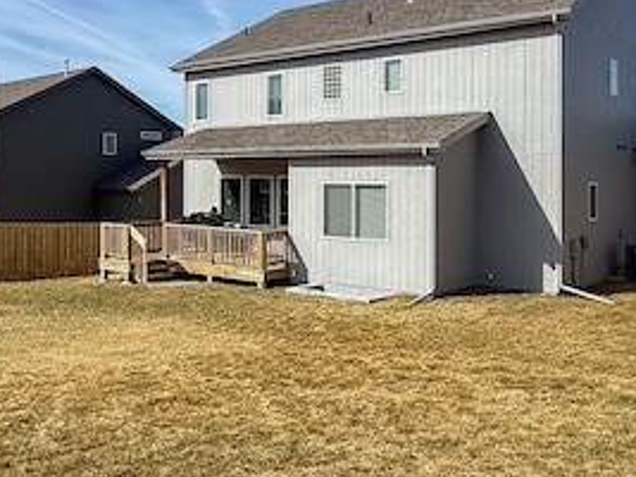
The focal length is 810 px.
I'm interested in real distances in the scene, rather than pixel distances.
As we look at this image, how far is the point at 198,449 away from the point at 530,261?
1292cm

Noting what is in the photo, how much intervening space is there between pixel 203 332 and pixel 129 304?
4.13 meters

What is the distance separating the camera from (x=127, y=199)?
109 ft

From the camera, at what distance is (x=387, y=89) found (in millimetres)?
21272

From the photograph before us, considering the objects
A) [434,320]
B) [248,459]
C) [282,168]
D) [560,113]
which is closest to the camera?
[248,459]

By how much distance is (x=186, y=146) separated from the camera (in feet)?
76.6

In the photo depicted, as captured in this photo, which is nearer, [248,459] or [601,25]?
[248,459]

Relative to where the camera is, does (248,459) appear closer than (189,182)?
Yes

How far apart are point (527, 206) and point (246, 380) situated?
1047cm

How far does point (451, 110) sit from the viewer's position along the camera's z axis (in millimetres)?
20082

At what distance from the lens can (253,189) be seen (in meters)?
23.5

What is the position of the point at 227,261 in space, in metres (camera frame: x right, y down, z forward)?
(-2.34, 0.60, 20.54)

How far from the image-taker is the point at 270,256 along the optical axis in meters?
20.2

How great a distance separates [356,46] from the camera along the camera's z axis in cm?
2159

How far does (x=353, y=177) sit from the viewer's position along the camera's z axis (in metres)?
19.1

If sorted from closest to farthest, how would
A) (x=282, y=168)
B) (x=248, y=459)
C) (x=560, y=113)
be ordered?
(x=248, y=459) < (x=560, y=113) < (x=282, y=168)

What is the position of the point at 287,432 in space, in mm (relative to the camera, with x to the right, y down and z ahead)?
(-318, 1942, 7958)

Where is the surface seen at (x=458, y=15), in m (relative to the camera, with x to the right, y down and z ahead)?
(3.22, -5.17, 20.14)

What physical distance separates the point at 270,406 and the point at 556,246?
1115 cm

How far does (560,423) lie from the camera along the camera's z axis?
8.60 meters

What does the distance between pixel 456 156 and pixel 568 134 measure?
2.45 m

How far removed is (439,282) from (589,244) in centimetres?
410

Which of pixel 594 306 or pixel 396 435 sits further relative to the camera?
pixel 594 306
